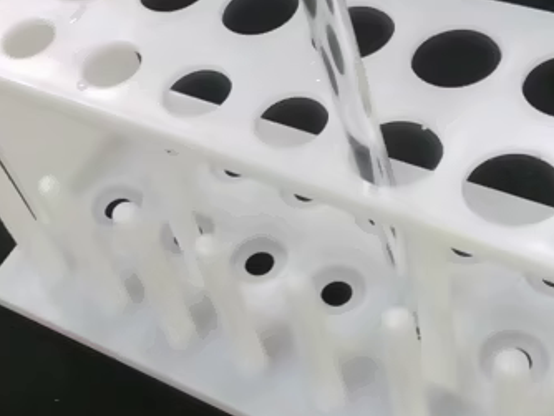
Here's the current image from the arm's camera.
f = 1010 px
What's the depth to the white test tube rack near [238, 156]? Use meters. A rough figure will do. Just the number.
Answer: 0.25
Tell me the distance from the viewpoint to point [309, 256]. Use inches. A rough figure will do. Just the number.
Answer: 13
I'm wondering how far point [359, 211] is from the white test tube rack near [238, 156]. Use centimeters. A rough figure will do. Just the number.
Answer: 3
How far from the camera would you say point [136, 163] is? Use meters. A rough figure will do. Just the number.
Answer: 0.36
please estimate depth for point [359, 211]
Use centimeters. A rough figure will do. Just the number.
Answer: 24
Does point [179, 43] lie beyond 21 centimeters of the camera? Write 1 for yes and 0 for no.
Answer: 1
